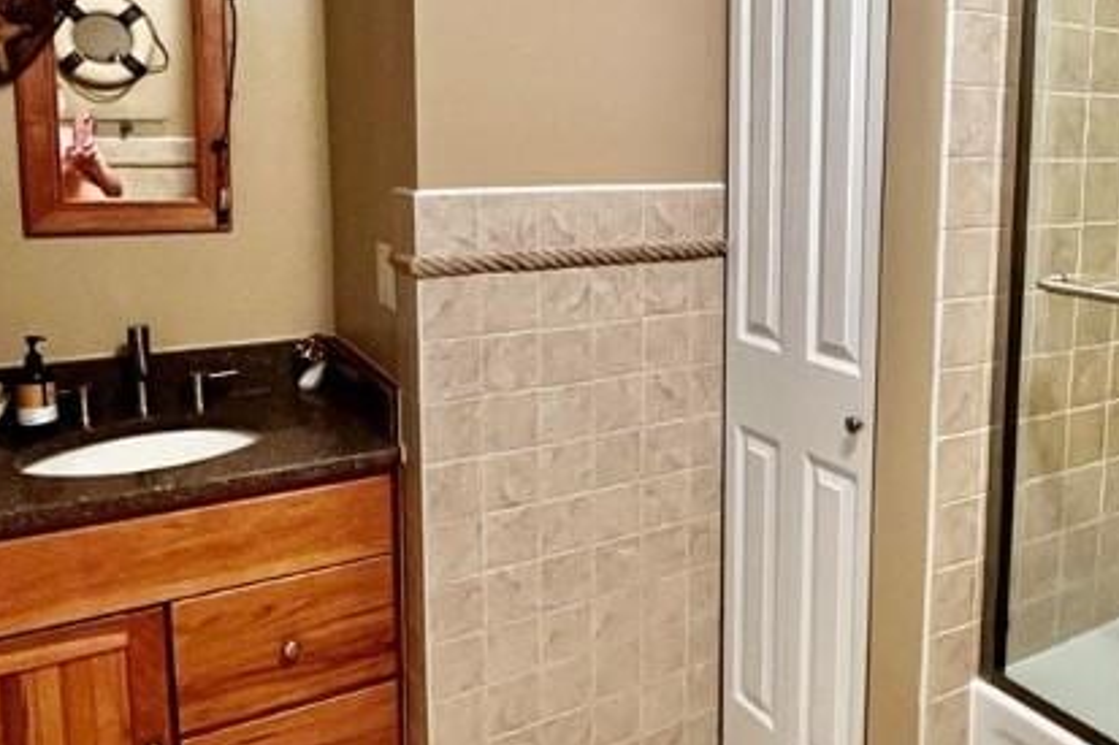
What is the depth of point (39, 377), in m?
1.90
